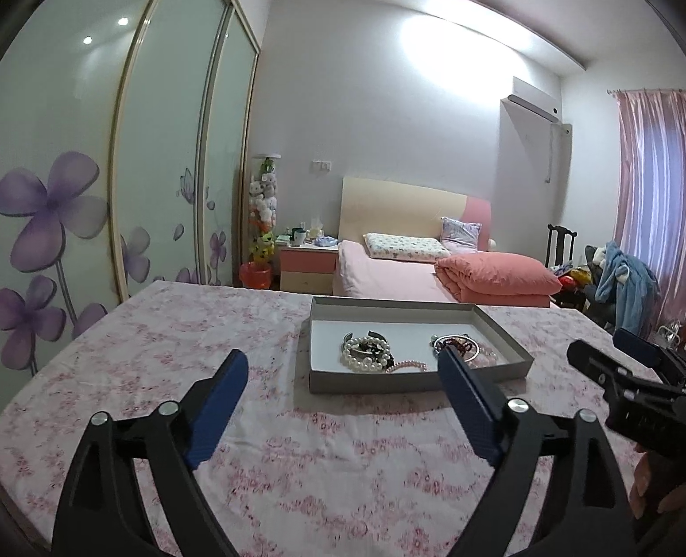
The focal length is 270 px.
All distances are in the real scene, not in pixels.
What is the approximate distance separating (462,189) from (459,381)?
2.69m

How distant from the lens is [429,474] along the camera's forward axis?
0.20 meters

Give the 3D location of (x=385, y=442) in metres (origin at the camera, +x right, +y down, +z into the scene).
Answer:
(0.042, 0.163, 0.235)

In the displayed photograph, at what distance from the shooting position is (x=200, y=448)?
2.51 inches

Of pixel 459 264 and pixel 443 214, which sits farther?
pixel 443 214

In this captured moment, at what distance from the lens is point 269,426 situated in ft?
0.79

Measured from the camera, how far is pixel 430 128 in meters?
2.17

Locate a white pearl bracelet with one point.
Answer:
(364, 357)

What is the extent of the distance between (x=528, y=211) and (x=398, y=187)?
159.4 centimetres

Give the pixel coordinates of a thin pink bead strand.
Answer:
(408,364)

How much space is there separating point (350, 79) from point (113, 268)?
2.34 metres

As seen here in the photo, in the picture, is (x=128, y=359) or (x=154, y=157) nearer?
(x=128, y=359)

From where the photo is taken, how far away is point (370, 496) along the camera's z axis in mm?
175

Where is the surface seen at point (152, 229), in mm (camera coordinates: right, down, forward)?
(-853, -218, 995)

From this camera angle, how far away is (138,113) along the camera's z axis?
684 millimetres

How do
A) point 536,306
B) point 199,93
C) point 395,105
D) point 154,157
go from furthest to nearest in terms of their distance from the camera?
point 395,105 > point 536,306 > point 199,93 > point 154,157

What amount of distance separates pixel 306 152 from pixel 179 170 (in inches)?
50.01

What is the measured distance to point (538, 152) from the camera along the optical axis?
2.28 meters

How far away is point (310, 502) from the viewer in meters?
0.17
